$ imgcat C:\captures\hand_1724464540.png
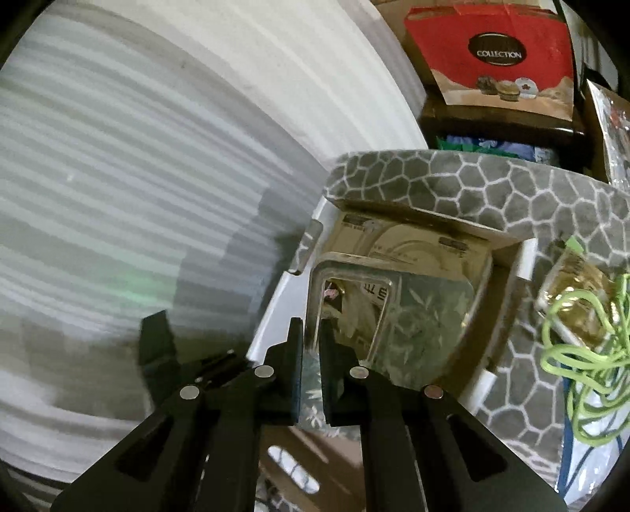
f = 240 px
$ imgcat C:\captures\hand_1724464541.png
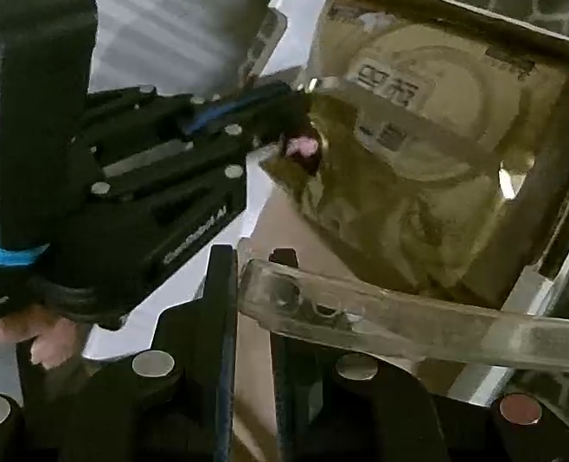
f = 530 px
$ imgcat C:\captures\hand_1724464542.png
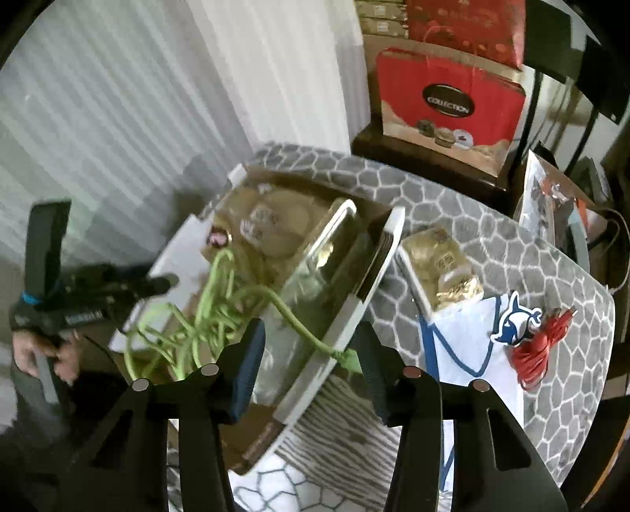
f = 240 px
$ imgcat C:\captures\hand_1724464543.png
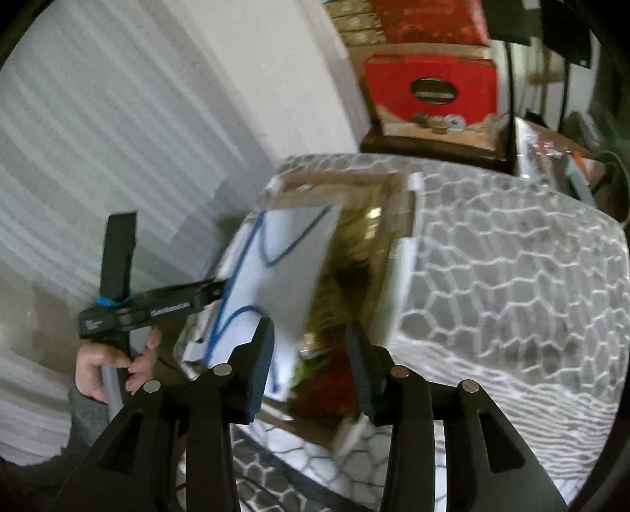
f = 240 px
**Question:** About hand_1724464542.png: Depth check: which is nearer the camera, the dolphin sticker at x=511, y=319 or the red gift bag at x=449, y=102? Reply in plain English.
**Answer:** The dolphin sticker is closest.

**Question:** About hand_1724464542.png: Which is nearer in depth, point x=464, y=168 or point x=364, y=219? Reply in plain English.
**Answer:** Looks like point x=364, y=219.

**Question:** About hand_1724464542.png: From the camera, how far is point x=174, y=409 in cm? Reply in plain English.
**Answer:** Maybe 5.9 cm.

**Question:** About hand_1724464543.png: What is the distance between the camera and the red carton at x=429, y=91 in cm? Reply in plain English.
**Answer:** Close to 40.7 cm.

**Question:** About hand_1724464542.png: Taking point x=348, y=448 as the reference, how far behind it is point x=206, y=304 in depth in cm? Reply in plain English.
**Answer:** Roughly 4.3 cm farther from the camera.

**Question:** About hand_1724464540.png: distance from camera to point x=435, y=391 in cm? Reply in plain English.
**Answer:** About 6.6 cm from the camera.

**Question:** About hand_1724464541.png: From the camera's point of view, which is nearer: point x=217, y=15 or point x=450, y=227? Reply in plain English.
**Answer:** Point x=450, y=227 is nearer.

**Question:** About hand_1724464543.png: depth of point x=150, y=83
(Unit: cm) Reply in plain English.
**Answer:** Somewhere near 26.1 cm.

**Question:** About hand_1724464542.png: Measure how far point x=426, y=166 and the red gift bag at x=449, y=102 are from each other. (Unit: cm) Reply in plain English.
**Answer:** Estimated: 18.7 cm.

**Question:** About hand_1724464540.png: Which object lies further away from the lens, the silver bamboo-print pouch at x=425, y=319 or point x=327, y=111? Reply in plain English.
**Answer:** Point x=327, y=111, it's more distant.

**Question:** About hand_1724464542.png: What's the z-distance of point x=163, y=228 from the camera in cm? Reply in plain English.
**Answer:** About 48.7 cm from the camera.

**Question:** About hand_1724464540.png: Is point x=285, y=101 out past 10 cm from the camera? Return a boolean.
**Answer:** true

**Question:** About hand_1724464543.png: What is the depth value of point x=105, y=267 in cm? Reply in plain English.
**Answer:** It's about 14.9 cm away.

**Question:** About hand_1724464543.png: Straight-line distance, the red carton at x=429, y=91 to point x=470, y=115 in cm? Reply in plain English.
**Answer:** Around 11.5 cm.

